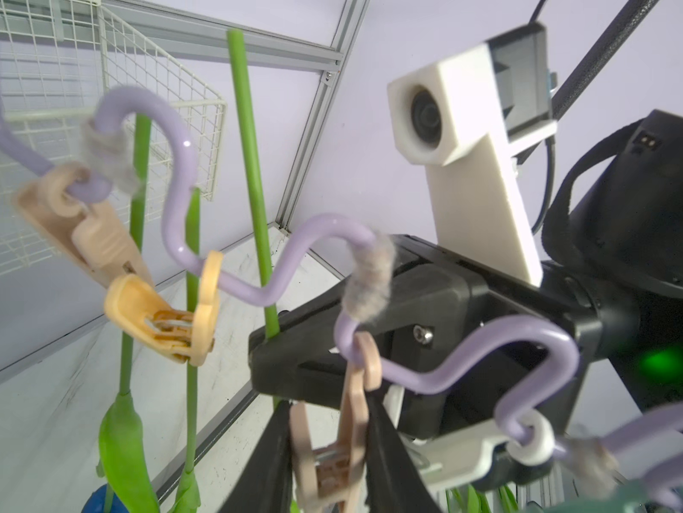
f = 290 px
Q: Estimate how far the beige peg near (318, 470) sits to the left or right of the gripper tips. Use millimetres.
A: Left by 4 mm
